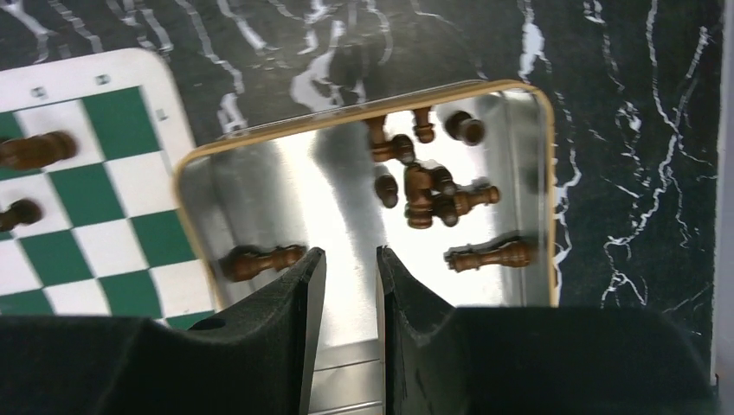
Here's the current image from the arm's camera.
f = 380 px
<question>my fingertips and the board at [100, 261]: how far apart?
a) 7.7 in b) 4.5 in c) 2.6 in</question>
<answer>a</answer>
